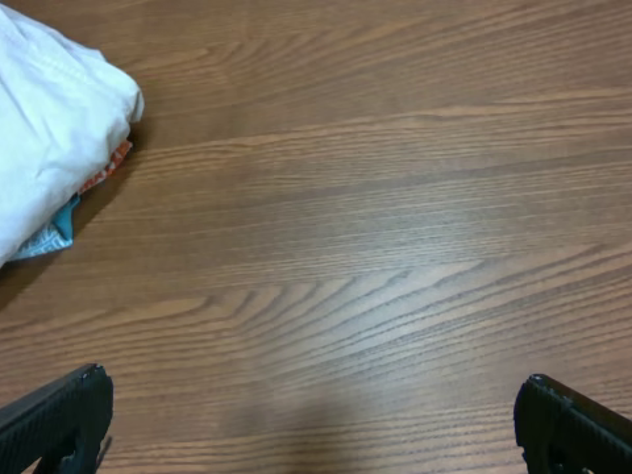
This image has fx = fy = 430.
the point at [92, 382] camera range:
3.5 in.
the point at [158, 159] rearward offset from the point at [477, 439]:
3.9 in.
the point at [453, 116] observed depth:
17.1 in.
the point at [503, 105] vs the point at [0, 108] depth delta:
3.7 in.
the point at [134, 364] camera distance:
14.7 in.
estimated 3D distance, the point at [134, 364] to the point at [92, 382]:
12.5 in.
3D distance between the point at [453, 116] and the point at [0, 108]:
15.9 in.
